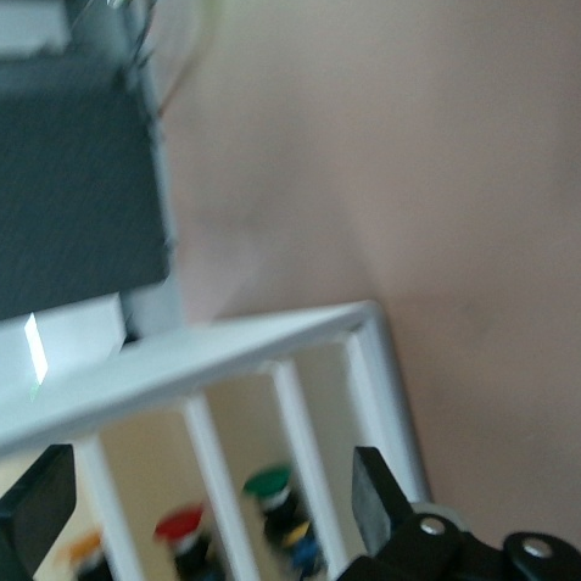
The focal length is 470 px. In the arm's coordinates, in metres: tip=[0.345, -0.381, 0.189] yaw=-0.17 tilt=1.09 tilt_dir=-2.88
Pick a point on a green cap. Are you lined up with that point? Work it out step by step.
Green cap: at (268, 482)
Where the gripper would land if lowered straight down: (537, 322)
Error right in the picture ≈ -0.100 m
Error up in the picture ≈ -0.155 m
Picture right, in the arm's axes = (cos(yaw), sin(yaw)) = (cos(-0.17), sin(-0.17)) = (0.986, -0.169)
Picture up, in the arm's axes = (-sin(yaw), cos(yaw)) = (0.169, 0.986)
Move = error right × picture right + error up × picture up = -0.100 × (0.986, -0.169) + (-0.155) × (0.169, 0.986) = (-0.125, -0.136) m
Target = tip + move = (0.345, -0.381) + (-0.125, -0.136) = (0.220, -0.517) m
Length of the move = √((-0.125)² + (-0.136)²) = 0.185 m
Lined up (within 0.02 m)? 0.185 ≥ 0.02, so no
